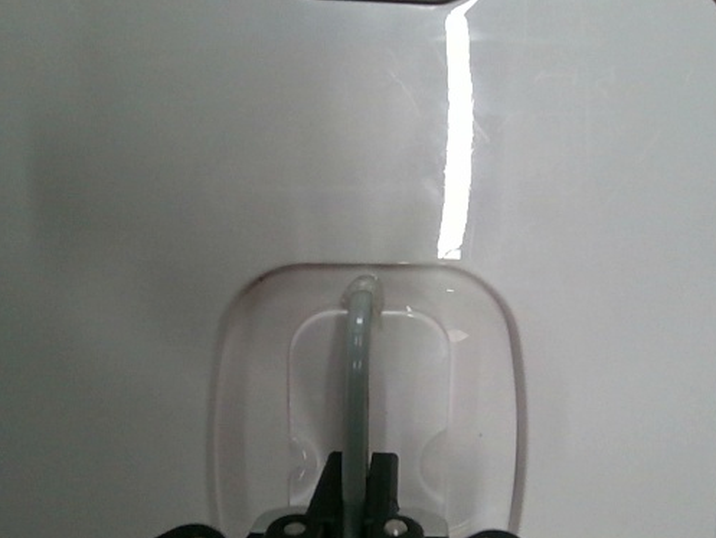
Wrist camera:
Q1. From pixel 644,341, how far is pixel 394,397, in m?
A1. 0.081

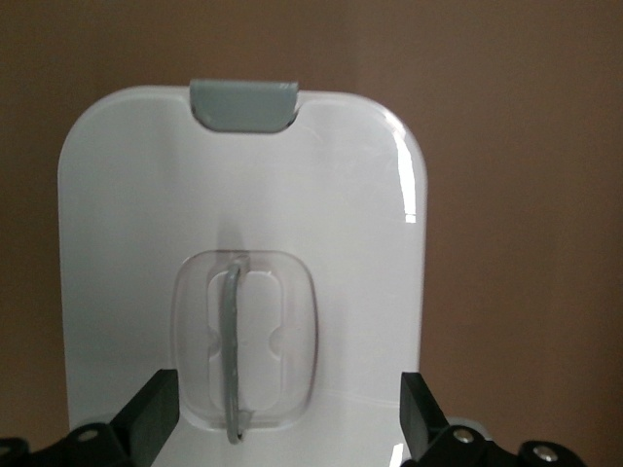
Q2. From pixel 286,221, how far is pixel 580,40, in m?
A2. 0.355

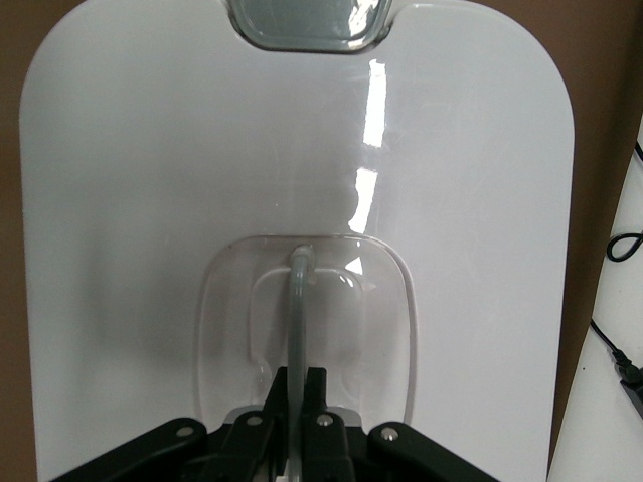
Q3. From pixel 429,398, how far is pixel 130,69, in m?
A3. 0.183

